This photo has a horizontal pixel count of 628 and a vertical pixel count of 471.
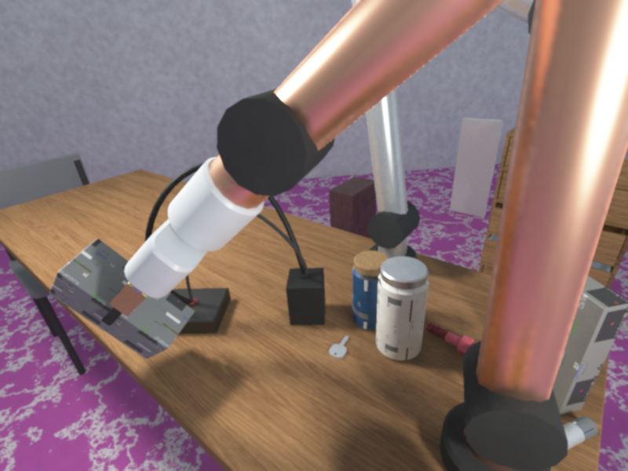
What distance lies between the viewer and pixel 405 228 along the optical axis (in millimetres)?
663

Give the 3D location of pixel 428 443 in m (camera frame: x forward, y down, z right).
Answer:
(0.418, 0.249, 0.136)

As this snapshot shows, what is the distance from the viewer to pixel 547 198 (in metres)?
0.22

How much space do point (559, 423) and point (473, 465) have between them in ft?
0.36

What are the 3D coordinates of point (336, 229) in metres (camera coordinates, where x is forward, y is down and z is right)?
(0.914, -0.015, 0.058)

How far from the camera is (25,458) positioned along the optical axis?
124.8 cm

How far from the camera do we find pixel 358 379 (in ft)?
1.65

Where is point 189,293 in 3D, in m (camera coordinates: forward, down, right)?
(0.614, 0.101, -0.218)

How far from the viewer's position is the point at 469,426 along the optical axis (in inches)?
12.67

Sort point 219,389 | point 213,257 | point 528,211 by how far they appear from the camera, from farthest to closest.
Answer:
point 213,257 > point 219,389 > point 528,211

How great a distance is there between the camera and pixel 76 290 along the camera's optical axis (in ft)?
1.42

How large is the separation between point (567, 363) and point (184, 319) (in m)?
0.49

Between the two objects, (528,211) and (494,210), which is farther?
(494,210)

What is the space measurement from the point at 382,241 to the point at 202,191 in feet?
1.43

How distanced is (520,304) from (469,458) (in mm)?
209

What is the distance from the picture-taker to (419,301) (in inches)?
18.66

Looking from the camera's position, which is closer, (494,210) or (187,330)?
(187,330)

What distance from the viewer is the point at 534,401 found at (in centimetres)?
30.3

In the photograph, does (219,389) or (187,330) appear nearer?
(219,389)

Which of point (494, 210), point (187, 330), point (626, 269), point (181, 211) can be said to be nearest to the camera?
point (181, 211)

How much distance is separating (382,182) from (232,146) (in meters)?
0.41

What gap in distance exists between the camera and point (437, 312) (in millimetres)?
618

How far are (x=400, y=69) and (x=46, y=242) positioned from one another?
1.06m
